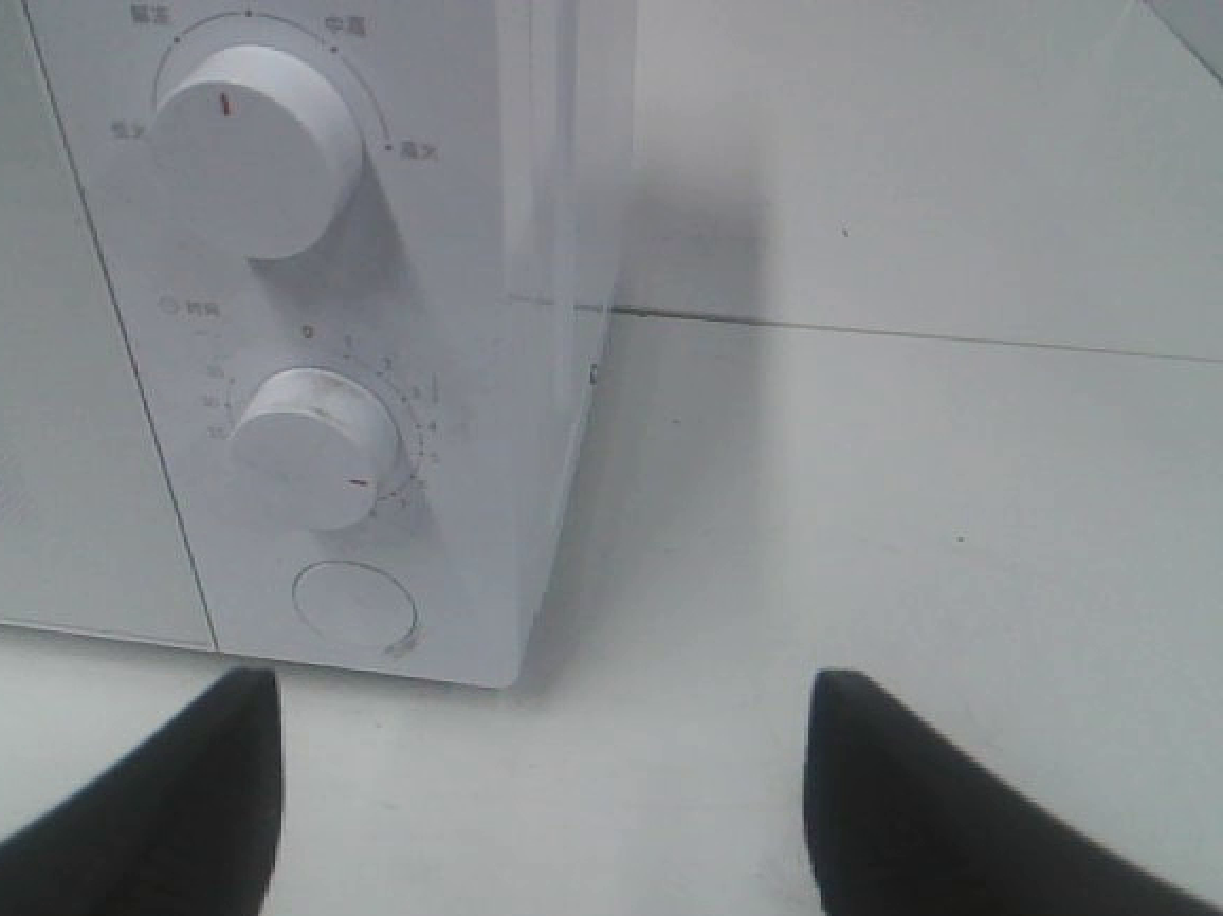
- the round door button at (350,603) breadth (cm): 3
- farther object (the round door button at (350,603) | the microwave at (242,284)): round door button
